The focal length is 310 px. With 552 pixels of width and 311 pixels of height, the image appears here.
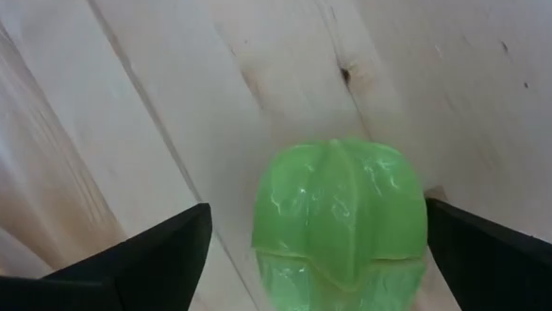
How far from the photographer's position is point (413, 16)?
3.78 inches

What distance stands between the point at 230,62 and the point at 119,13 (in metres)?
0.051

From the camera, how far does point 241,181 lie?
0.408 ft

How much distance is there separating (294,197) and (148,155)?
0.077 meters

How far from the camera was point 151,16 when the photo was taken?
0.120 m

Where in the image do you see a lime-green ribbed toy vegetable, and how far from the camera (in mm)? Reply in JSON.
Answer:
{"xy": [340, 229], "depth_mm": 81}

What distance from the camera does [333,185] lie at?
0.084 m

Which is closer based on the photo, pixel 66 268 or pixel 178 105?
pixel 66 268

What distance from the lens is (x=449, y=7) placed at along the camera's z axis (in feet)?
0.304

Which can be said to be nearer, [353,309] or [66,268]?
[66,268]

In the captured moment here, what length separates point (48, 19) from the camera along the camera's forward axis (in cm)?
13.3

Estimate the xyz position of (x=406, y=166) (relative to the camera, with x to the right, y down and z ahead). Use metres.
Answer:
(0.038, 0.003, 0.089)

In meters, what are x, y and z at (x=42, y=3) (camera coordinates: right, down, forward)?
(-0.097, -0.064, 0.132)

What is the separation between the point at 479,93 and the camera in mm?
95

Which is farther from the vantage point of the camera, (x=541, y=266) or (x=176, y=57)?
(x=176, y=57)

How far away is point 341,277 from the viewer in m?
0.082

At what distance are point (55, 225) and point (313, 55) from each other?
0.502 feet
